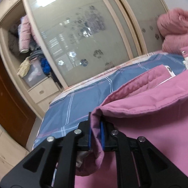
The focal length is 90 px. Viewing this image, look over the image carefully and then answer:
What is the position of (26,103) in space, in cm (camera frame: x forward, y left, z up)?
(169.0, 163.8, -24.2)

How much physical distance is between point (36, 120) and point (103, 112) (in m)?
2.25

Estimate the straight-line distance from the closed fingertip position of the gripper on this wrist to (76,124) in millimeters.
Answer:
268

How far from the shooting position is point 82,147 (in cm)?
6.4

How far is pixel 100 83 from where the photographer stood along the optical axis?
636 mm

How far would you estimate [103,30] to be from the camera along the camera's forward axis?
0.69 m

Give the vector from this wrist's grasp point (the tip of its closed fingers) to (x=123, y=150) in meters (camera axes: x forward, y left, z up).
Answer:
(-0.078, -0.019, -0.009)

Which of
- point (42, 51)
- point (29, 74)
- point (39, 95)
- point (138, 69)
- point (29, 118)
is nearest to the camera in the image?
point (138, 69)

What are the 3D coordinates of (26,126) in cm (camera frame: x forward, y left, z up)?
(140.4, 144.8, -70.9)

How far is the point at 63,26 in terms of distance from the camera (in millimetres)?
633

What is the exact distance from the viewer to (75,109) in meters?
0.50

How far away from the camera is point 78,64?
837 millimetres

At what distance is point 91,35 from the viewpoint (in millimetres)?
713

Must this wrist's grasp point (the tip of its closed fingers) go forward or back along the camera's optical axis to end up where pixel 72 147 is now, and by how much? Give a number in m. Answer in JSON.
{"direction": "back", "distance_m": 0.075}

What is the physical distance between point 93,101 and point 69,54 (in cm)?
57.0

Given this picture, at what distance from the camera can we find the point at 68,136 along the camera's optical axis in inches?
2.71

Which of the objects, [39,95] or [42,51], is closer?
[42,51]

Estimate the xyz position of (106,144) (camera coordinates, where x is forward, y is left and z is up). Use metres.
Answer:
(0.066, -0.010, -0.043)

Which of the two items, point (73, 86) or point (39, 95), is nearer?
point (73, 86)

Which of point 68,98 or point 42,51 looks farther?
point 42,51

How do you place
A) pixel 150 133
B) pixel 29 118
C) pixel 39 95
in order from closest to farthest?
pixel 150 133 → pixel 39 95 → pixel 29 118

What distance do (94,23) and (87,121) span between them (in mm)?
903

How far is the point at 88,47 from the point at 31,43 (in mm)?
736

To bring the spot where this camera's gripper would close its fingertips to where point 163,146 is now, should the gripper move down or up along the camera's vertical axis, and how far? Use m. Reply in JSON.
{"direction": "down", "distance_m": 0.039}

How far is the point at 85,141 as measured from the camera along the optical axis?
0.07 m

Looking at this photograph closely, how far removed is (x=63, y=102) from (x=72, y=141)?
2.000 ft

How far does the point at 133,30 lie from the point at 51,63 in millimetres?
956
